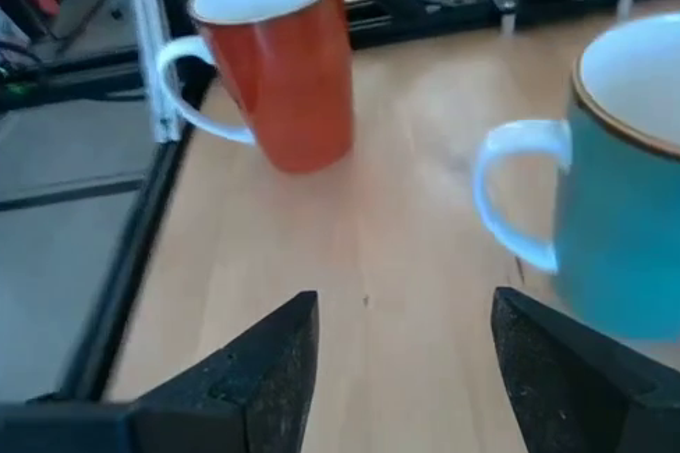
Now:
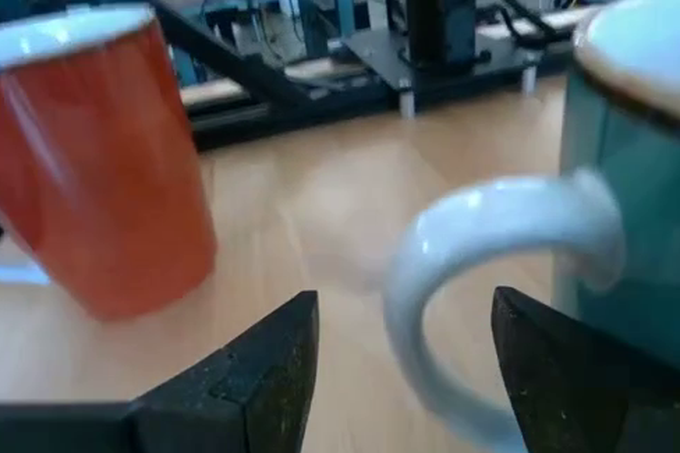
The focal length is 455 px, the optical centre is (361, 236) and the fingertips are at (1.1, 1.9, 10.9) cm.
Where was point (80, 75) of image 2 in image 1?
[299, 26]
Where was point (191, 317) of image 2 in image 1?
[339, 176]
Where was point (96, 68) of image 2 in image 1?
[308, 22]
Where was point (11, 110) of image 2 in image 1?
[259, 43]
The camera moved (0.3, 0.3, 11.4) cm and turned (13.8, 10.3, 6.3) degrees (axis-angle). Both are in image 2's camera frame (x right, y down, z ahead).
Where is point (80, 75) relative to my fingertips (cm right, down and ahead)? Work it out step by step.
In image 1: (299, 26)
Lens distortion: small
With the camera's turn undone = (299, 26) rotated by (-13.8, -10.3, -6.3) degrees = (204, 154)
Parallax in x = 204 - 80 = 124 px
Pixels from centre = 204 - 361 = -157 px
Depth = (focal length * move right - pixels from centre * move ahead) / parallax = (455 * 0.3 - (-157) * 11.4) / 124 = (136.5 - (-1789.8)) / 124 = 1926.3 / 124 = 15.5 cm
Right of the camera ≈ -9.7 cm
Down from the camera ≈ -5.6 cm
Offset = (right, down, depth) - fingertips = (-9.7, -5.6, 15.5) - (1.1, 1.9, 10.9) = (-10.8, -7.5, 4.6) cm
Is that point where the fingertips would close? no
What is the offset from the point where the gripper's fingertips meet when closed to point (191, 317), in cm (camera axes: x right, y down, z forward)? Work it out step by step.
In image 1: (339, 176)
Lens distortion: small
With the camera's turn undone = (339, 176) rotated by (-13.8, -10.3, -6.3) degrees = (255, 294)
Parallax in x = 255 - 191 = 64 px
Pixels from centre = 255 - 361 = -106 px
Depth = (focal length * move right - pixels from centre * move ahead) / parallax = (455 * 0.3 - (-106) * 11.4) / 64 = (136.5 - (-1208.4)) / 64 = 1344.9 / 64 = 21.0 cm
Right of the camera = (x - centre x) * depth / focal length = (191 - 361) * 21.0 / 455 = -7.8 cm
Down from the camera = (y - centre y) * depth / focal length = (317 - 236) * 21.0 / 455 = 3.7 cm
Offset = (right, down, depth) - fingertips = (-7.8, 3.7, 21.0) - (1.1, 1.9, 10.9) = (-8.9, 1.8, 10.1) cm
Is that point where the fingertips would close? no
